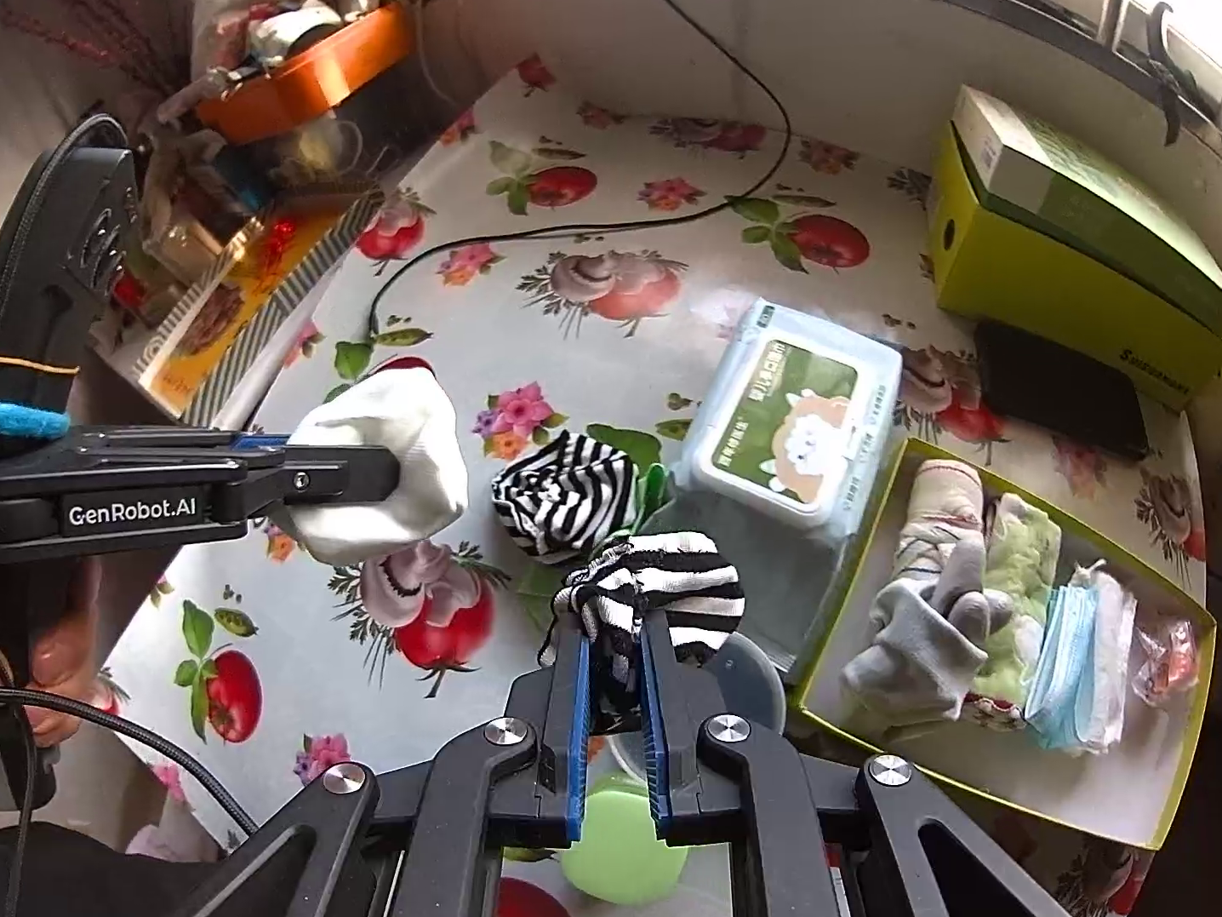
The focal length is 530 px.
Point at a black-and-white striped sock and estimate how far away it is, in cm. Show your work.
Location: (563, 499)
Endpoints: (512, 536), (626, 455)
Span in the image = √((626 − 512)² + (536 − 455)²) = 140 px
Real span ≈ 7.1 cm
Depth = focal length × real span ÷ span in the image = 530 × 7.1 ÷ 140 = 26.9 cm
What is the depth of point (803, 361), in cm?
23.5
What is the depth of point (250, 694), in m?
0.28
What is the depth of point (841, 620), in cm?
23.1
